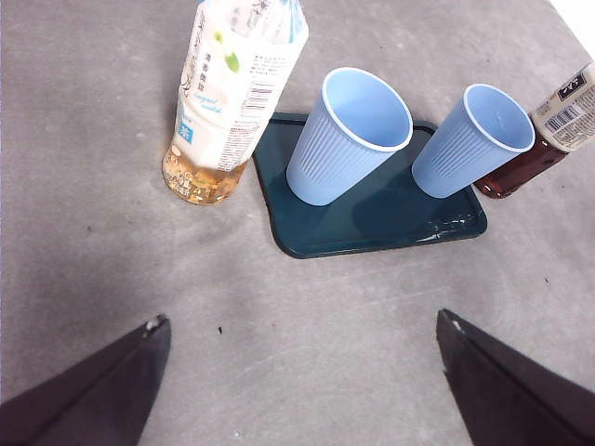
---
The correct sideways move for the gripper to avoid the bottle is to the left.
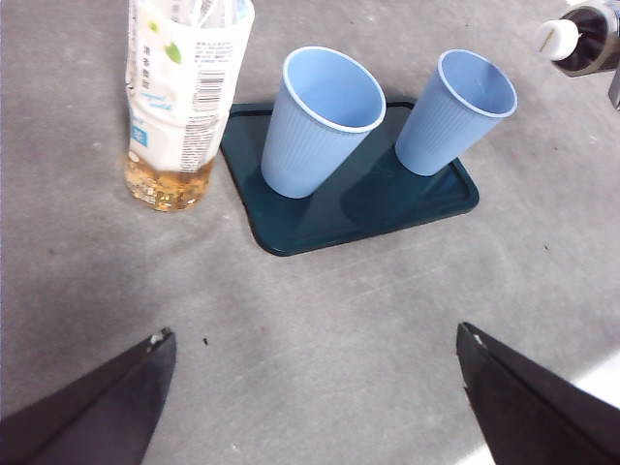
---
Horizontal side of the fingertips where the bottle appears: left
